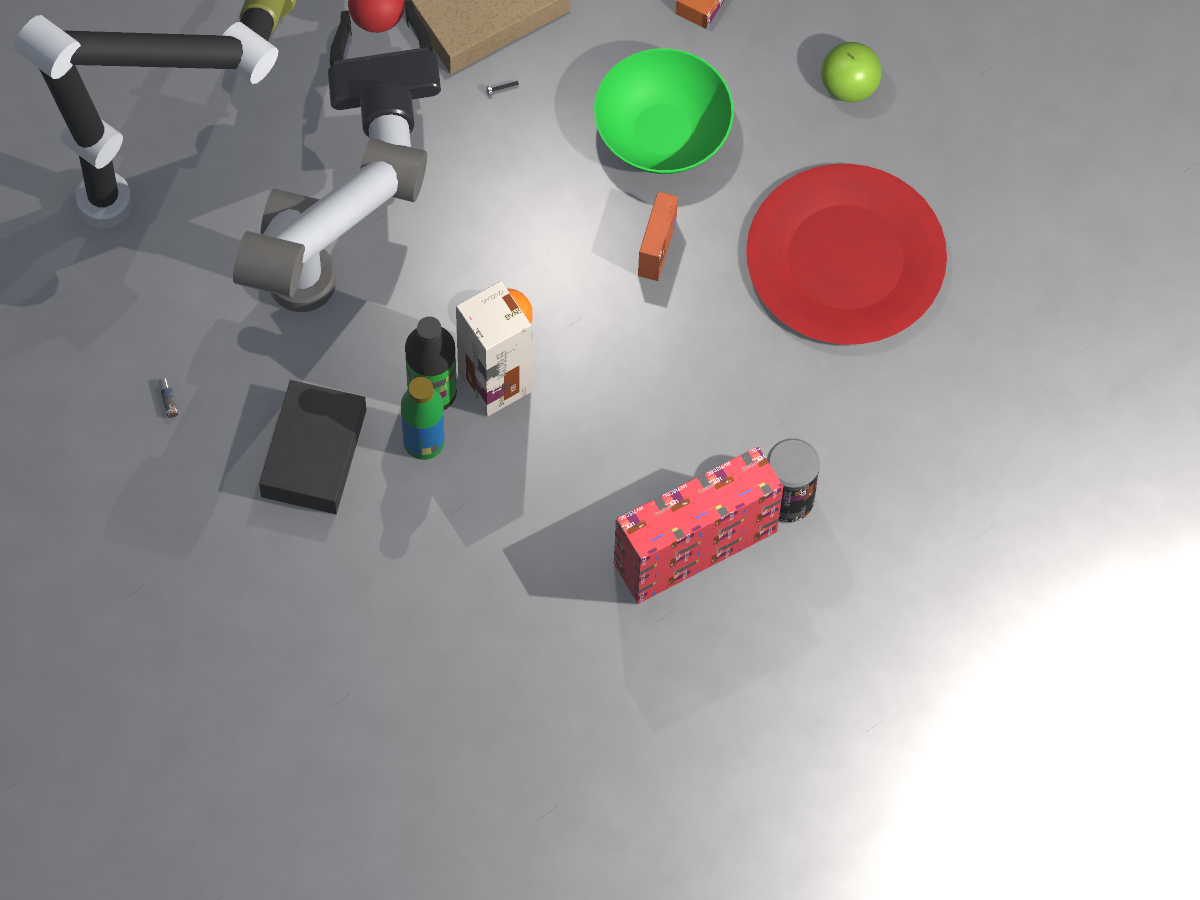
Query: What's the depth to the bottle at 432,358?
Result: 5.45 m
Query: Tell me the distance from the camera to the box at 657,236.
Result: 5.61 m
Query: Work out how far the spot at pixel 297,394 is from the camera's viewpoint.
Result: 5.55 m
